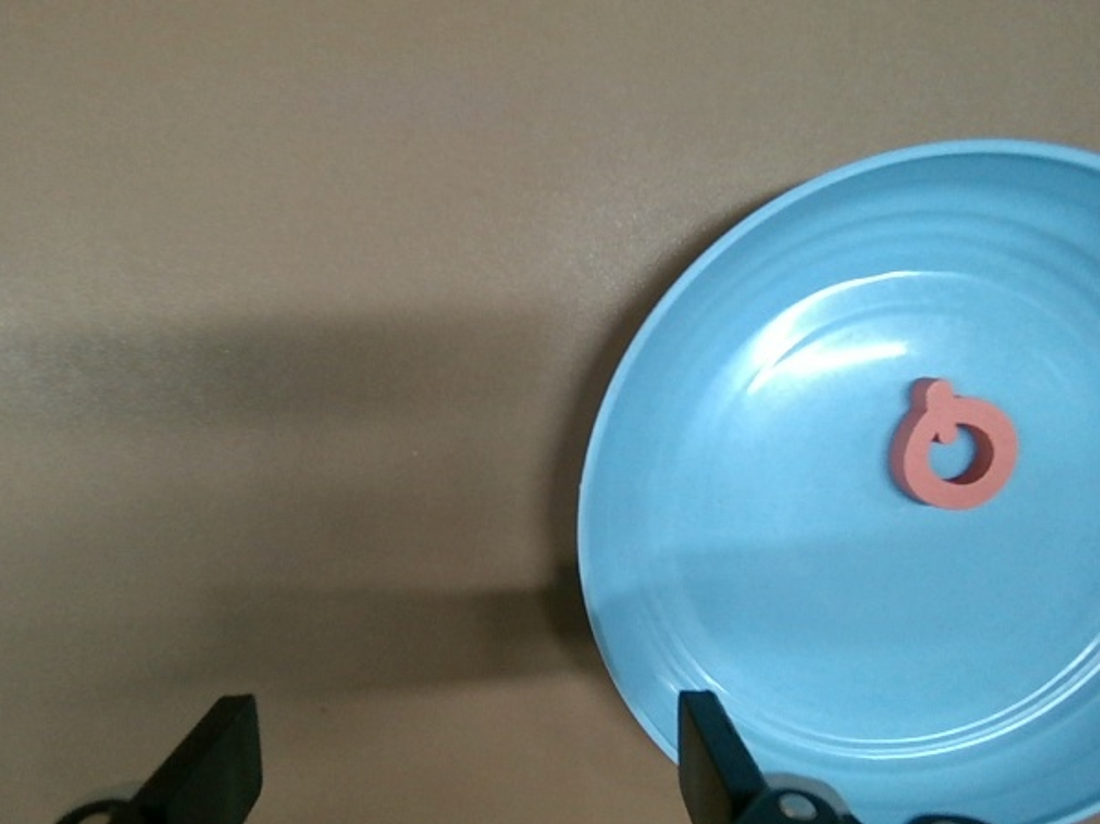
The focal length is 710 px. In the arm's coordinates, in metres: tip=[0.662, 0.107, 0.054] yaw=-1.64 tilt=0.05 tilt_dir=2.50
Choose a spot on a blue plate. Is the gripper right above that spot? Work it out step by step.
Blue plate: pixel (893, 646)
Spot straight below the gripper: (484, 607)
Offset right in the image ~ 0.126 m
Offset up in the image ~ -0.012 m
Image right, in the arm's axes = (cos(yaw), sin(yaw)) = (cos(-1.64), sin(-1.64)) = (-0.069, -0.998)
Image up, in the arm's axes = (-sin(yaw), cos(yaw)) = (0.998, -0.069)
Move = offset right * image right + offset up * image up = 0.126 * (-0.069, -0.998) + (-0.012) * (0.998, -0.069) = (-0.021, -0.125) m
Goal = tip + move = (0.662, 0.107) + (-0.021, -0.125) = (0.641, -0.018) m
Length of the move = sqrt((-0.021)**2 + (-0.125)**2) = 0.127 m
Lined up (within 0.02 m)? 0.127 >= 0.02, so no
